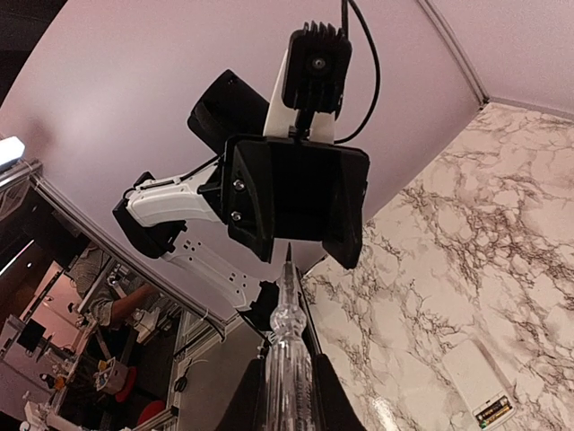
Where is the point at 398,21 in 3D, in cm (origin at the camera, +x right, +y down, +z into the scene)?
(29.7, -47.7, 63.4)

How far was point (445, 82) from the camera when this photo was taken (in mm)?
705

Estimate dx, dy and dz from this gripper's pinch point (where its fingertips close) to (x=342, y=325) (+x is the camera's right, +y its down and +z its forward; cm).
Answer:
(12.1, 16.9, 48.1)

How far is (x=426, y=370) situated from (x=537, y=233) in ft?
0.907

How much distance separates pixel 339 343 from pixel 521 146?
0.547m

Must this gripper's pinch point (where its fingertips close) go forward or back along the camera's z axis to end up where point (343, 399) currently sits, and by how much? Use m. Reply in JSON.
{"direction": "back", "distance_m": 0.027}

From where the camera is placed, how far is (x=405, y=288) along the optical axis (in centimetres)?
52.2

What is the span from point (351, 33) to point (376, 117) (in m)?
0.216

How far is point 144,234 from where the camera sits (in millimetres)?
472

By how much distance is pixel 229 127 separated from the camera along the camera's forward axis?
0.264 metres

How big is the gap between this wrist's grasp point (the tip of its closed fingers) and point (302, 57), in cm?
15.7

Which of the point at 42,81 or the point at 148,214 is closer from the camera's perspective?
the point at 148,214

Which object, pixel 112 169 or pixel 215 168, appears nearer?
pixel 215 168

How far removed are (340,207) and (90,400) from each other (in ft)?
11.995

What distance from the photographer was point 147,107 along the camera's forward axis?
0.639 metres

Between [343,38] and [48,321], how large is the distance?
13.689ft

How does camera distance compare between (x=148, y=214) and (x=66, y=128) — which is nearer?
(x=148, y=214)

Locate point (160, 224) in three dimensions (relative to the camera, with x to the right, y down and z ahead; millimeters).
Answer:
(-201, 18, 498)

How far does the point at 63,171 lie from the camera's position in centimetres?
66.0

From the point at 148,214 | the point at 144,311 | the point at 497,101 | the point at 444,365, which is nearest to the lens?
the point at 444,365

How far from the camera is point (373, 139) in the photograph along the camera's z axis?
74.1 centimetres

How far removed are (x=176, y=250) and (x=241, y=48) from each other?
0.453 m

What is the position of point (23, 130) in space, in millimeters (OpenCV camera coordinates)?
(-671, -216, 598)

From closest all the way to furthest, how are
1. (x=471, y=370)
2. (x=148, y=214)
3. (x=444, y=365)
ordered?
(x=471, y=370), (x=444, y=365), (x=148, y=214)

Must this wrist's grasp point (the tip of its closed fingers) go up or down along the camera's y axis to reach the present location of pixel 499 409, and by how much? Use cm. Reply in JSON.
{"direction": "down", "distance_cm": 18.5}

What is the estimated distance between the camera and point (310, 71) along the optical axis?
0.554ft

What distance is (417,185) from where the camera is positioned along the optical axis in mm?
686
